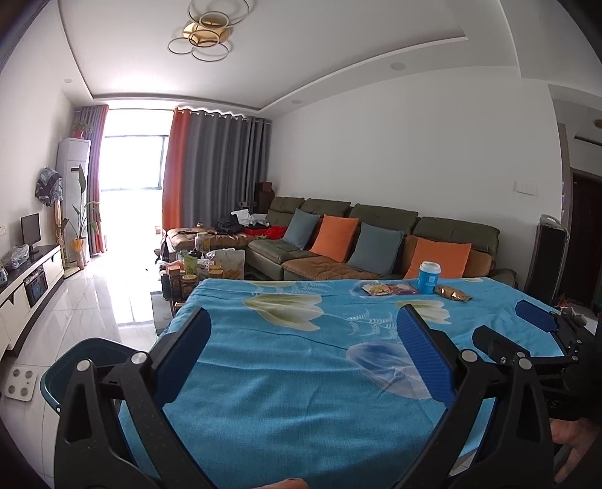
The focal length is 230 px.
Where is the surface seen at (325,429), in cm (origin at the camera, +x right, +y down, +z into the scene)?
(2.3, 19.4, 18.3)

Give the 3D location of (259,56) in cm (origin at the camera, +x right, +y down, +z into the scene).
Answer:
(-48.0, -204.5, 188.9)

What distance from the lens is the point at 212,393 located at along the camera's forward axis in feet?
0.695

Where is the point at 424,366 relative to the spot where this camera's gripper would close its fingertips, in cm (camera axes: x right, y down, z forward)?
(5.1, 1.7, -5.3)

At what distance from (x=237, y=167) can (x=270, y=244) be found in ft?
6.770

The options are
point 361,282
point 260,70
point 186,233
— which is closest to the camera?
point 361,282

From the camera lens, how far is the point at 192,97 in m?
2.754

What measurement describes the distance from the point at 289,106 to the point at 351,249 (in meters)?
2.632

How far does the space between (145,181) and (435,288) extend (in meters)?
4.024

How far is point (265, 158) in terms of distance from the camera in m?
4.088

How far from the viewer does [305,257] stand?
2135 millimetres

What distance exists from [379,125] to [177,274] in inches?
94.79

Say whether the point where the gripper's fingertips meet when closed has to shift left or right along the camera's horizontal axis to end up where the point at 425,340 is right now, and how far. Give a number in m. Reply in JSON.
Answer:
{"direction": "right", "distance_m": 0.050}

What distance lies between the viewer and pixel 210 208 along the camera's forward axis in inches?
144.23

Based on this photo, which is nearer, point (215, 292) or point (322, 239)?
point (215, 292)

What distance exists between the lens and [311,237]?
8.163 ft

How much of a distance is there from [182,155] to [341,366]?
12.560 ft

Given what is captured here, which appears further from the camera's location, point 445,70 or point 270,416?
point 445,70

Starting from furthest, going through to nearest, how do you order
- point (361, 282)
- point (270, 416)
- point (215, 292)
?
point (361, 282), point (215, 292), point (270, 416)

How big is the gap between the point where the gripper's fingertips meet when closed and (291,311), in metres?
0.331

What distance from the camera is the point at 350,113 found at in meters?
2.558

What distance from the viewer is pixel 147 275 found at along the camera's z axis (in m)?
2.313

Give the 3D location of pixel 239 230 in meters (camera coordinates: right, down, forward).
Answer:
(-0.830, -0.169, 2.917)

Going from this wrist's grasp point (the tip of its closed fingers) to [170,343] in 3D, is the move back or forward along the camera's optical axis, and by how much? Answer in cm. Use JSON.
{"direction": "back", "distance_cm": 5.7}

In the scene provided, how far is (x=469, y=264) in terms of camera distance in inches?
51.43

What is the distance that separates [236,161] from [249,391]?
404.1 cm
